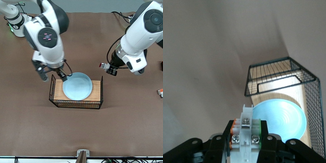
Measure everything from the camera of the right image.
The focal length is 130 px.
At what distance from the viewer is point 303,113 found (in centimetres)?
36.3

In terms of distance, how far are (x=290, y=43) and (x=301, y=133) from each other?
1.019ft

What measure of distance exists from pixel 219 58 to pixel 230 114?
0.253m

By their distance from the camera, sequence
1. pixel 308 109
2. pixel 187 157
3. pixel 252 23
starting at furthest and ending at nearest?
pixel 252 23, pixel 308 109, pixel 187 157

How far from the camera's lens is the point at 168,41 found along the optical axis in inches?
19.86

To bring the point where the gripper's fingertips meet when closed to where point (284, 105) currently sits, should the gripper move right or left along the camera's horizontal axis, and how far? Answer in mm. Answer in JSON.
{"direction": "right", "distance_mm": 116}

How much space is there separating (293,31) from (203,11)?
32.0 centimetres

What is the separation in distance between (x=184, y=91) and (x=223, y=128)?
0.243 meters

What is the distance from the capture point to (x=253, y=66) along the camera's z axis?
504 mm

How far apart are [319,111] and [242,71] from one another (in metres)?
0.312

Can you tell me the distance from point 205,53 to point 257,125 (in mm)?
431

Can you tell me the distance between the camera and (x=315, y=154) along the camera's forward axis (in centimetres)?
9.0

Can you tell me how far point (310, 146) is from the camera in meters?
0.428

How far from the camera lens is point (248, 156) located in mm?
125

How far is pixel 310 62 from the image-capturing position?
48.4 centimetres

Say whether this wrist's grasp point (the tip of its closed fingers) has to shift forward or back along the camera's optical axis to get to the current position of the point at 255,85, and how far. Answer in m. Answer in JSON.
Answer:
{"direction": "forward", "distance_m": 0.171}

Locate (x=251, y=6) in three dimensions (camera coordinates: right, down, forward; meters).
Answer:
(0.022, -0.252, 0.439)

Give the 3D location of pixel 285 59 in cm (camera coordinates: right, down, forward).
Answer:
(15.4, -8.2, 48.0)

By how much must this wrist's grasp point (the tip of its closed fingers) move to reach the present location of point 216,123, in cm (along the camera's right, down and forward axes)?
(-13.1, 12.6, 44.8)

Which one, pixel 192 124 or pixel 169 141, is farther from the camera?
pixel 169 141

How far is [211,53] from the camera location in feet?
1.658

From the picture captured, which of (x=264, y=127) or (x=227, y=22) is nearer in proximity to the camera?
(x=264, y=127)

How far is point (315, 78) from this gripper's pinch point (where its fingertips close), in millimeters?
184

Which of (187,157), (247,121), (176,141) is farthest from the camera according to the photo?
(176,141)

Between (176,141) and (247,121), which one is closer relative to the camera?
(247,121)

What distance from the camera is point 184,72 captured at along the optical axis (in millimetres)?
541

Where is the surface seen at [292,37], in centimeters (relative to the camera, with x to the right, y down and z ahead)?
(17.4, -15.8, 46.0)
